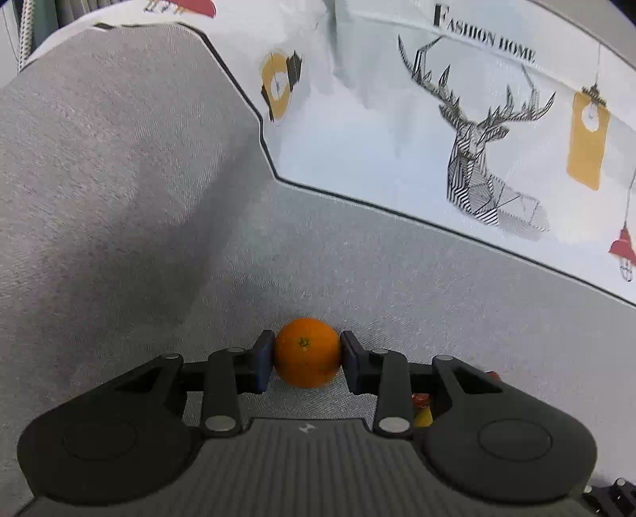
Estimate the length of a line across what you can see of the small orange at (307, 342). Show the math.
Actual size: about 3.4 cm
Opposite edges: (307, 317), (307, 387)
Apparent size = 387 - 317 = 70 px
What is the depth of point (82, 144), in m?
0.09
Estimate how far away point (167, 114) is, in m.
0.12
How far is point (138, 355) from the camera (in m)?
0.14
